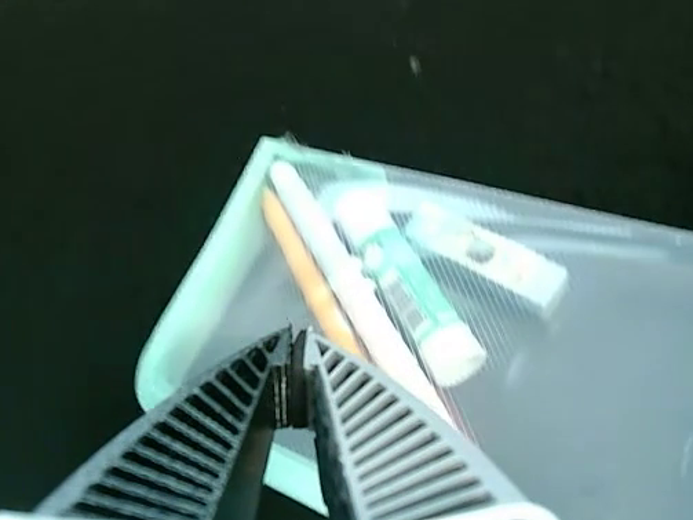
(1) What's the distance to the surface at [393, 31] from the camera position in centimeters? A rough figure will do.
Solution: 30cm
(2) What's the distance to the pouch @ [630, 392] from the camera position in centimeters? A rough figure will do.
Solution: 21cm
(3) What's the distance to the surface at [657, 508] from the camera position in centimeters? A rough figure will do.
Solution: 19cm
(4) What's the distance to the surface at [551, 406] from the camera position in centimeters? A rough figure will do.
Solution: 21cm
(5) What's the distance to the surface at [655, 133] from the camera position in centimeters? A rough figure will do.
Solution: 24cm
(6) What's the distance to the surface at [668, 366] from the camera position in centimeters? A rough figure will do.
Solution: 21cm
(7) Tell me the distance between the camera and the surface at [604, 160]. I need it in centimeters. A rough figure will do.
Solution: 24cm
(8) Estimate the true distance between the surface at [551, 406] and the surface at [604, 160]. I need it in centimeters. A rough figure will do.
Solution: 10cm
